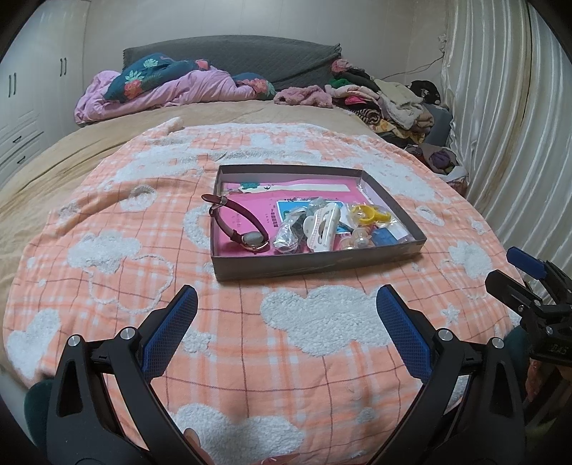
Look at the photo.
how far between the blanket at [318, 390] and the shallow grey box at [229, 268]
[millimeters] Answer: 154
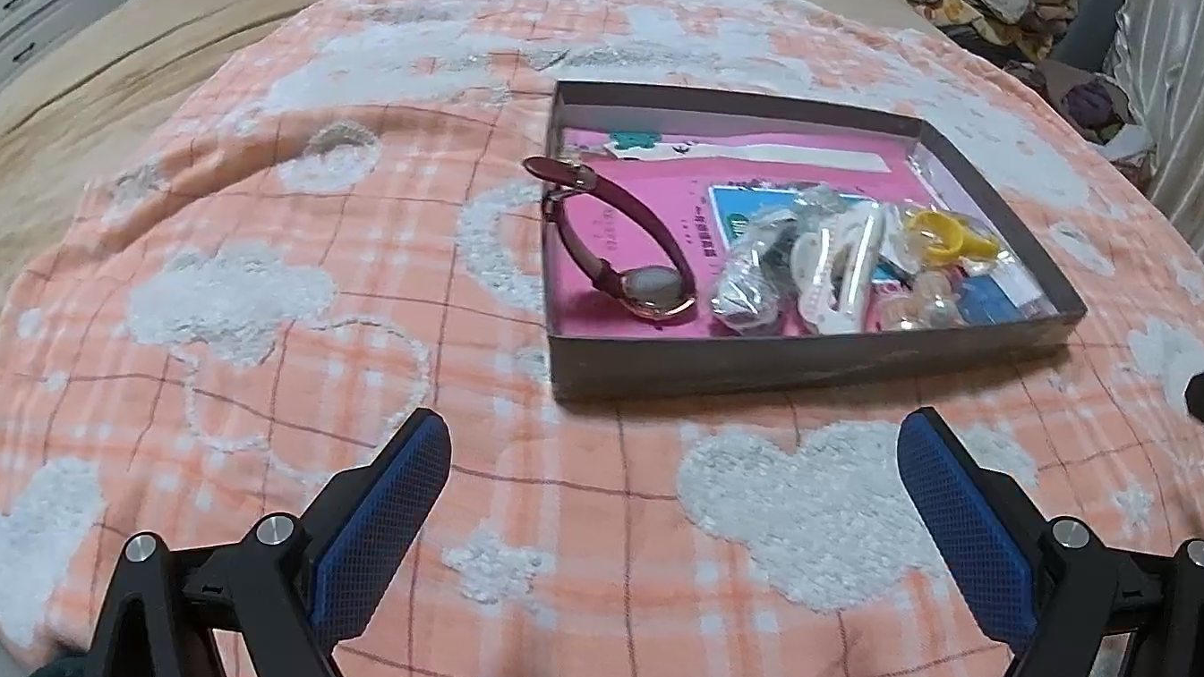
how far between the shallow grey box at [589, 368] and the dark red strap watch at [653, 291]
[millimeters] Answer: 62
